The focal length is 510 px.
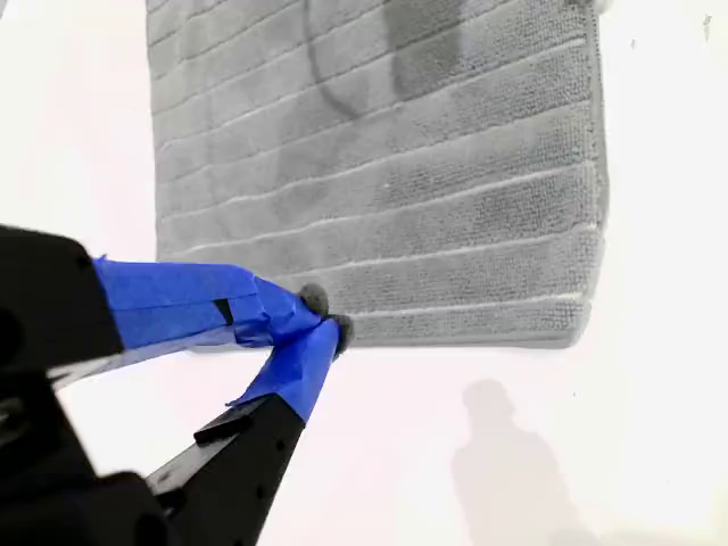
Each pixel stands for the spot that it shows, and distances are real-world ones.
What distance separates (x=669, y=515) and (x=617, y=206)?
112 mm

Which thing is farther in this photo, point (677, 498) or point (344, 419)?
point (344, 419)

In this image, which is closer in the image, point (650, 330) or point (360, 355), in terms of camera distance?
point (650, 330)

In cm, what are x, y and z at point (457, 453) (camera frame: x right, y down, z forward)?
(4.0, 8.1, 23.0)

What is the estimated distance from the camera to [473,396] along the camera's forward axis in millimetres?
227

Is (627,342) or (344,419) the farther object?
(344,419)

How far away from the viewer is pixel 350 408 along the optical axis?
0.877 ft

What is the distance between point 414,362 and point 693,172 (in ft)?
0.449

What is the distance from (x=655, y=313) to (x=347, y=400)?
15.0cm

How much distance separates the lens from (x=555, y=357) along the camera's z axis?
20.8cm

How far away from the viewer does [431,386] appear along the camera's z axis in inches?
9.45

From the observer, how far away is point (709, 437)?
0.175m

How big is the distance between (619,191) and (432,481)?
0.148 meters

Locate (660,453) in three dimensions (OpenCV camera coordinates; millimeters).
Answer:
(104, 64, 184)

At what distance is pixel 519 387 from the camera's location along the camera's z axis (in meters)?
0.216

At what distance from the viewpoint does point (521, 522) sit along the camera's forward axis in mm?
212

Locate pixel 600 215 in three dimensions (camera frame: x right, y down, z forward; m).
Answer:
(0.086, -0.021, 0.192)

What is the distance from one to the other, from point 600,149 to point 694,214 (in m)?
0.039

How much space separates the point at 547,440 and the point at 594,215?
9.1 centimetres

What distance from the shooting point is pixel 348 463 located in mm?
266

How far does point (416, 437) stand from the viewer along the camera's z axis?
0.243m
